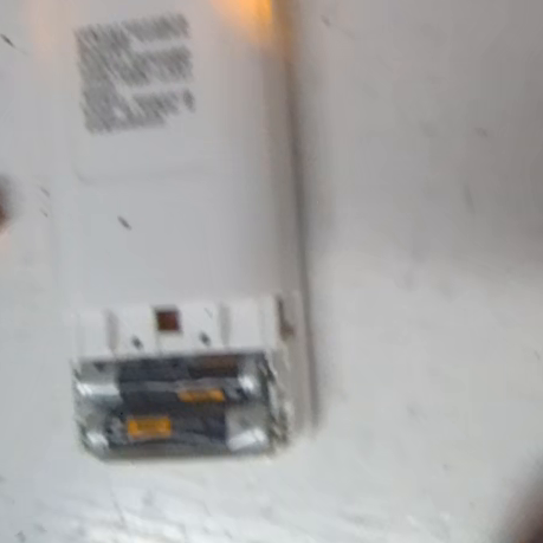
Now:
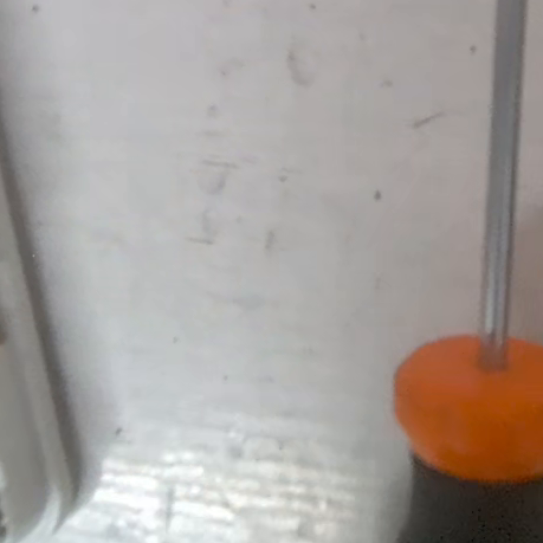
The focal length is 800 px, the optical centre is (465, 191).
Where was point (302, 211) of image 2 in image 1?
[465, 275]
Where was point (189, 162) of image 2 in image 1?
[404, 243]
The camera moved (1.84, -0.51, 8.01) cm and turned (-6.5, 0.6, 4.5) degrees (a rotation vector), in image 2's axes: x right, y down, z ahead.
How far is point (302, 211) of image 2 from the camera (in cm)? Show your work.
Same point in image 1: (465, 275)
Lens distortion: small, but non-square pixels can throw off triangulation
Depth ≈ 9.7 cm
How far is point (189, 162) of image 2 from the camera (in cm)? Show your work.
Same point in image 1: (404, 243)
Lens distortion: small
With the camera's turn undone = (404, 243) rotated by (6.5, -0.6, -4.5) degrees = (396, 157)
Shift in x = 396 − 189 = 207 px
Pixels from centre = 396 − 465 = -69 px
Depth = (focal length × move right − pixels from centre × move ahead) ÷ shift = (800 × 1.84 − (-69) × 8.01) ÷ 207 = (1472 − (-552.69)) ÷ 207 = 2024.69 ÷ 207 = 9.8 cm
